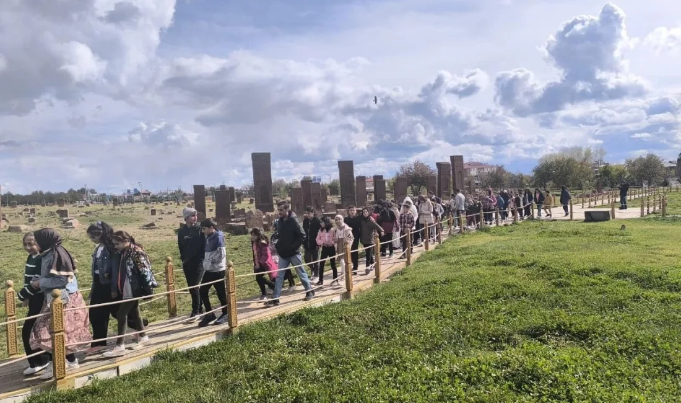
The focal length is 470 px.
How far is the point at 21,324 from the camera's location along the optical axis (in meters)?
7.84

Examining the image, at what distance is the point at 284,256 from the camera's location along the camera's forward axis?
765 cm

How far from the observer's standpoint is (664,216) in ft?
57.7

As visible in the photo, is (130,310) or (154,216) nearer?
(130,310)

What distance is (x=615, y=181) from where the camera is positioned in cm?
6156

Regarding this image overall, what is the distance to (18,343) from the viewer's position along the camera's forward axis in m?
7.41

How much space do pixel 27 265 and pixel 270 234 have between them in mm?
14986

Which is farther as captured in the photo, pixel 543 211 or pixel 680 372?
pixel 543 211

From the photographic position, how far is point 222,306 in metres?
6.39

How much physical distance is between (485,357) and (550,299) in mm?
2421

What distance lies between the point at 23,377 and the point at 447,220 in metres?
11.6

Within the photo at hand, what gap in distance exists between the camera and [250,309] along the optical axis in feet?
24.8

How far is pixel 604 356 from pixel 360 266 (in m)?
7.05

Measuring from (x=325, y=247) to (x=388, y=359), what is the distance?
4.20 metres

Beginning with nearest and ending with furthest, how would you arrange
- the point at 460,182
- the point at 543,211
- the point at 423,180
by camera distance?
the point at 543,211
the point at 460,182
the point at 423,180

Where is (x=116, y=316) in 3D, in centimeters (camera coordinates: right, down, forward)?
(-273, 140, 575)

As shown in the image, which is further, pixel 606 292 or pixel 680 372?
pixel 606 292

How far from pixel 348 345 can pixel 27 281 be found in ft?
11.8

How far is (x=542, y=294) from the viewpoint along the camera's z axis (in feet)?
22.4

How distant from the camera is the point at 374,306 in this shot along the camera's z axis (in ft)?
22.3

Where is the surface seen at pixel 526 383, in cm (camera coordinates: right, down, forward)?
(162, 158, 412)

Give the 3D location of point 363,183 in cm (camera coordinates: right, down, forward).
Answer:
(152, -116, 3102)

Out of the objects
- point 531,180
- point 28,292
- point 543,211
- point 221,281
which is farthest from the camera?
point 531,180
